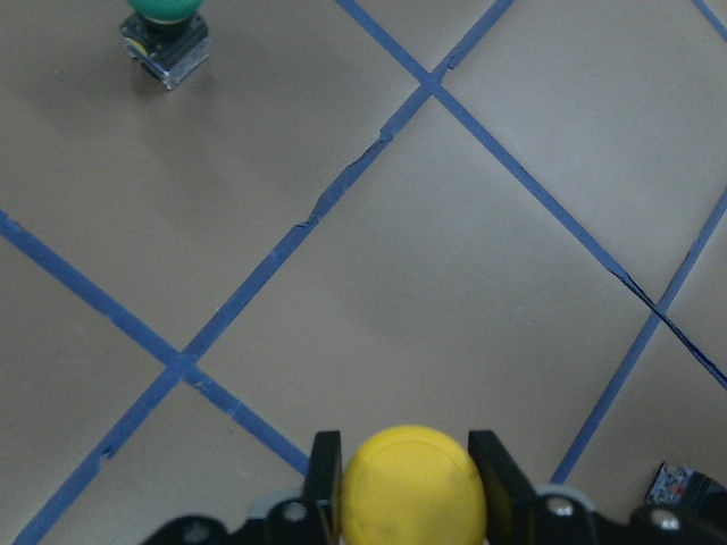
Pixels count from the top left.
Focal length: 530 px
> When you look at this photo, can you tell me which of the two, the surface at (374, 484) or the surface at (232, 267), is positioned farther away from the camera that took it? Return JSON.
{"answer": "surface at (232, 267)"}
> How far back from the lens is the surface at (442, 483) (inches)? Return JSON.
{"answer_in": 5.4}
> Does the surface at (178, 182) or the surface at (570, 130) sit farther from the camera? Return JSON.
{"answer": "surface at (570, 130)"}
> For this image, determine the depth of the surface at (283, 466). (Unit: inches) Return JSON.
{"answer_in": 12.2}
> What distance is the surface at (199, 260) from the camera at (inches)? Return JSON.
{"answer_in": 11.9}
